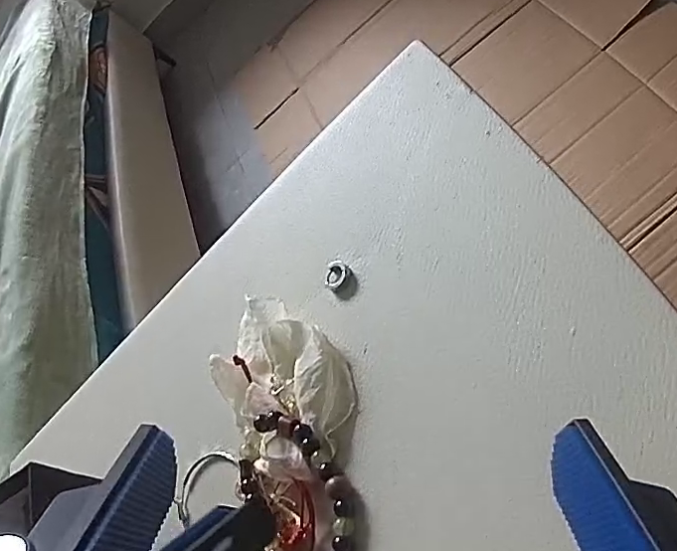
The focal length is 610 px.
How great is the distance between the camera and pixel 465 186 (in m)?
0.25

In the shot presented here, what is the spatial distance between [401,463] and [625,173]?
1.940 feet

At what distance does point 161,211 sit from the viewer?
3.209 ft

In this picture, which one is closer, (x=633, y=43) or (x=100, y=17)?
(x=633, y=43)

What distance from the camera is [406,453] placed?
0.734 feet

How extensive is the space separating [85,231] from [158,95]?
657 mm

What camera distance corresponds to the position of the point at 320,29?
4.038 feet

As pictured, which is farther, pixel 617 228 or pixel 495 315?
pixel 617 228

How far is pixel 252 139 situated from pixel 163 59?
1.963ft

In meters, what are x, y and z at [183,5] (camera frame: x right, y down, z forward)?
(-0.465, -0.795, 1.646)

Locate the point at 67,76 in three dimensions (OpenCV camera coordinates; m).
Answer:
(-0.509, -0.368, 1.018)

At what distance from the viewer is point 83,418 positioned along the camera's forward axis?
38.6 cm

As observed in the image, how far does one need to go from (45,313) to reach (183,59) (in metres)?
1.20

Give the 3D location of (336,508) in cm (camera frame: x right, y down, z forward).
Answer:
(-0.1, 9.3, 23.2)

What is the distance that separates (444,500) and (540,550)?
41 millimetres

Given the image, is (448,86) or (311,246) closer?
(448,86)

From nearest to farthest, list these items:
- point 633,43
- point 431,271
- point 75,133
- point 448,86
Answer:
point 431,271
point 448,86
point 633,43
point 75,133

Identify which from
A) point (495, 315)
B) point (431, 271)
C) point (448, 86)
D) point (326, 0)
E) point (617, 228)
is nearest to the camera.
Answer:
point (495, 315)

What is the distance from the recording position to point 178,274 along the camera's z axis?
890mm

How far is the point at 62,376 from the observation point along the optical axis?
1.875ft

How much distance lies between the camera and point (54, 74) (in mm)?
980

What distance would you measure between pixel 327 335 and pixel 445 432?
0.253 feet

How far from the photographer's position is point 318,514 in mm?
234
